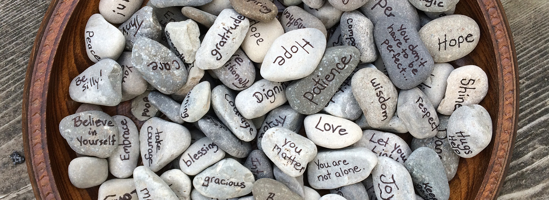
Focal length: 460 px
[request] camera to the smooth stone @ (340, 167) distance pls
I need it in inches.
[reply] 13.6 in
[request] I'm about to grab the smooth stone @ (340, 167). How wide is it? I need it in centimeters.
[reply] 2.7 cm
